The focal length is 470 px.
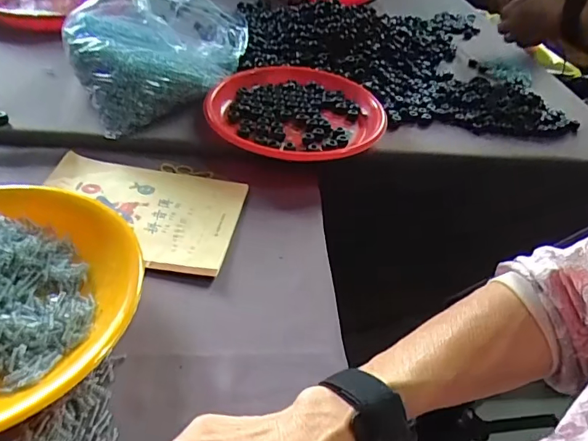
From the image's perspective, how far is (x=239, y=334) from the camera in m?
0.389

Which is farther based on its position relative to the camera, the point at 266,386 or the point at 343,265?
the point at 343,265

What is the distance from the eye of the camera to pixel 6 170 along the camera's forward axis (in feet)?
1.722

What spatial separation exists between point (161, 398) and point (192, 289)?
105 millimetres

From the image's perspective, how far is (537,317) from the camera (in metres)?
0.299

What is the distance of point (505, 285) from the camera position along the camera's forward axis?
1.050ft

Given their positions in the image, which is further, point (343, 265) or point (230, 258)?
point (343, 265)

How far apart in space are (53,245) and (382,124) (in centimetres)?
39.3

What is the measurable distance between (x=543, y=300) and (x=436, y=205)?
369 millimetres

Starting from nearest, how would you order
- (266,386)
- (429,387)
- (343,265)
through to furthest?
(429,387)
(266,386)
(343,265)

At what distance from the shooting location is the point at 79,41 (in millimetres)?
588

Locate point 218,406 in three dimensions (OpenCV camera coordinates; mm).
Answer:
(-55, 136, 344)

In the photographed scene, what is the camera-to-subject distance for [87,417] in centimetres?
32.4

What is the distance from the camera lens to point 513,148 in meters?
0.632

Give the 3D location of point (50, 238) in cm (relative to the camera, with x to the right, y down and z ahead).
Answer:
(-22.1, 1.6, 42.8)

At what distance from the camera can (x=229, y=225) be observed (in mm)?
484

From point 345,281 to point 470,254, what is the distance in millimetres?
199

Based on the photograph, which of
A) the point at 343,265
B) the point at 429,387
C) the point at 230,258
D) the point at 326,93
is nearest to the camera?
the point at 429,387

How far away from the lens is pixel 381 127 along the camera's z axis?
1.929 ft

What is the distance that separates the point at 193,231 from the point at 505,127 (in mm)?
465

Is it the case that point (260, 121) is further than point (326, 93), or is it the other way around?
point (326, 93)

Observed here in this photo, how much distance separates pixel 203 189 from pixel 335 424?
13.00 inches

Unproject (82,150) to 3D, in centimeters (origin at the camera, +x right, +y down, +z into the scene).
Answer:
(-24.9, -8.3, 55.4)
